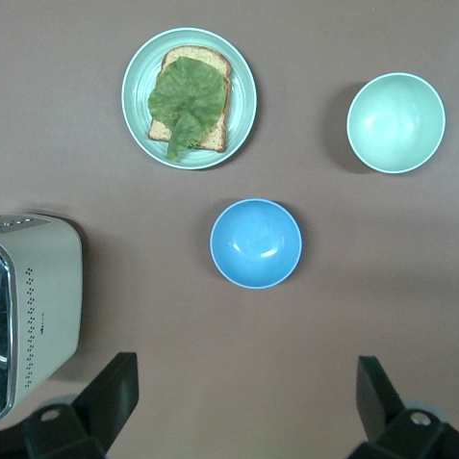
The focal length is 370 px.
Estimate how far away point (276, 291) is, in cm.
61.8
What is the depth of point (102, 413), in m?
0.120
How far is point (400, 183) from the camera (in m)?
0.580
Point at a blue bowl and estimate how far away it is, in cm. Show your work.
Position in the image: (256, 241)
Endpoints: (210, 243), (301, 243)
Apparent size = 301 − 210 = 91 px
Physical size ≈ 13.9 cm
Depth = focal length × physical size ÷ apparent size = 370 × 13.9 ÷ 91 = 56.5 cm
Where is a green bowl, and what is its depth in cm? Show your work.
Position in the image: (395, 114)
Endpoints: (346, 123), (445, 123)
Apparent size = 445 − 346 = 99 px
Physical size ≈ 13.5 cm
Depth = focal length × physical size ÷ apparent size = 370 × 13.5 ÷ 99 = 50.5 cm
